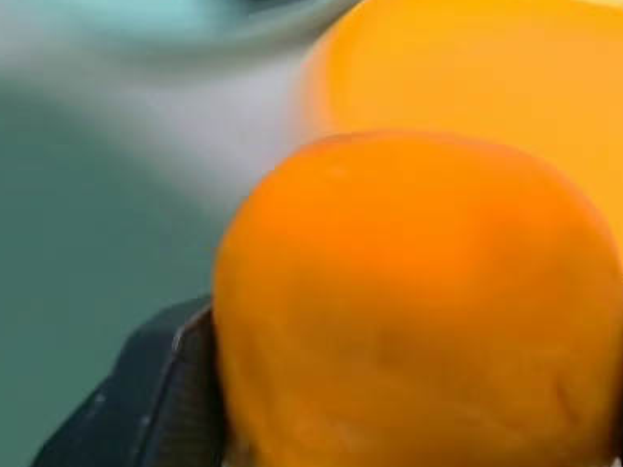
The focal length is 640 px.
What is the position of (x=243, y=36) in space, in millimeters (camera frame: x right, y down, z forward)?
(-28, -82, 270)

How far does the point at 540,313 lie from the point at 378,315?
0.062 ft

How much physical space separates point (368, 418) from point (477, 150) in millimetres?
38

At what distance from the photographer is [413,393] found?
6.9cm

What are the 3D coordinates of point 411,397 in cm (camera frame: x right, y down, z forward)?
(1.1, 1.8, 6.9)

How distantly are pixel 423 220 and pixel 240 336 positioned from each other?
0.086ft

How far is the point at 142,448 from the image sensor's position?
0.202 feet

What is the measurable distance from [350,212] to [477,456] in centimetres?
3.2

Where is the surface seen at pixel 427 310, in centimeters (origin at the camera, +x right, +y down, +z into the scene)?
(1.3, 0.9, 7.1)

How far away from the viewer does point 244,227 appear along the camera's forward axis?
0.269ft

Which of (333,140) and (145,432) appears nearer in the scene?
(145,432)

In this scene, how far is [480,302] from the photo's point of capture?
7.1 cm

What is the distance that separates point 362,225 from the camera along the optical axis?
0.076 meters

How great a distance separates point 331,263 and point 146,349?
0.92 inches

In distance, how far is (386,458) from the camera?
69 millimetres

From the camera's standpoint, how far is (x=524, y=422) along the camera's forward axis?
0.069 m

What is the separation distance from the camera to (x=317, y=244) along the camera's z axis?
0.076 metres

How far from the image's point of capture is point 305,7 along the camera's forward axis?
270mm

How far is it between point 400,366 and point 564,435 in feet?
0.068
